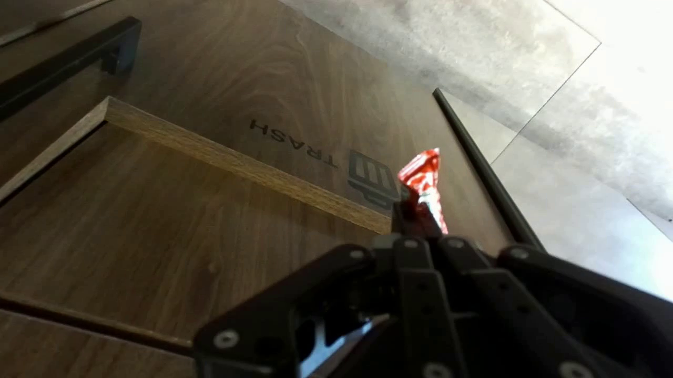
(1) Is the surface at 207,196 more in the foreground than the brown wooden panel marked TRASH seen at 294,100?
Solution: Yes
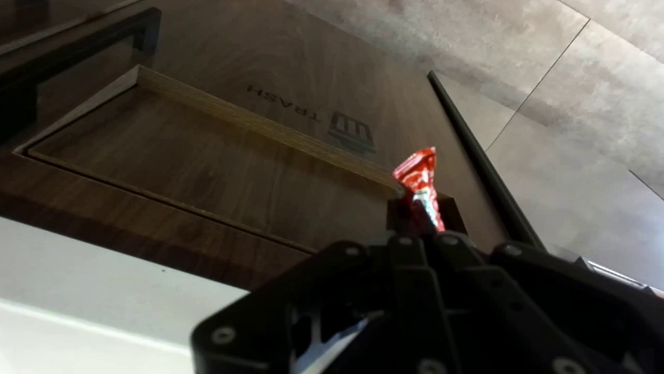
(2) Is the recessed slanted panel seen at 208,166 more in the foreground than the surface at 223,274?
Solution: No
